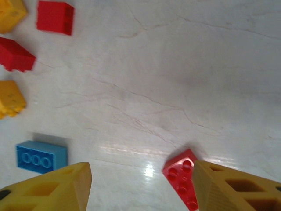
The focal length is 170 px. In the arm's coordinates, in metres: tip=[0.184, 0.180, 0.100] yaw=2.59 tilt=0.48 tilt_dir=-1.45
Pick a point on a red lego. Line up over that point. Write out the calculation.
Red lego: pixel (182, 176)
Where the gripper would land: (167, 132)
Error right in the image ≈ 0.017 m
Error up in the image ≈ -0.037 m
Image right, in the arm's axes = (cos(yaw), sin(yaw)) = (cos(2.59), sin(2.59)) = (-0.852, 0.524)
Image up, in the arm's axes = (-sin(yaw), cos(yaw)) = (-0.524, -0.852)
Move = error right * image right + error up * image up = 0.017 * (-0.852, 0.524) + (-0.037) * (-0.524, -0.852) = (0.005, 0.040) m
Goal = tip + move = (0.184, 0.180) + (0.005, 0.040) = (0.189, 0.220) m
Distance to move = sqrt(0.005^2 + 0.040^2) = 0.040 m
Lined up before moving (within 0.02 m)? 0.040 >= 0.02, so no
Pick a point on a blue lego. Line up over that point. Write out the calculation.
Blue lego: pixel (42, 156)
Where the gripper would land: (167, 132)
Error right in the image ≈ -0.153 m
Error up in the image ≈ -0.037 m
Image right, in the arm's axes = (cos(yaw), sin(yaw)) = (cos(2.59), sin(2.59)) = (-0.852, 0.524)
Image up, in the arm's axes = (-sin(yaw), cos(yaw)) = (-0.524, -0.852)
Move = error right * image right + error up * image up = -0.153 * (-0.852, 0.524) + (-0.037) * (-0.524, -0.852) = (0.150, -0.049) m
Goal = tip + move = (0.184, 0.180) + (0.150, -0.049) = (0.334, 0.131) m
Distance to move = sqrt(0.150^2 + (-0.049)^2) = 0.158 m
Lined up before moving (within 0.02 m)? 0.158 >= 0.02, so no
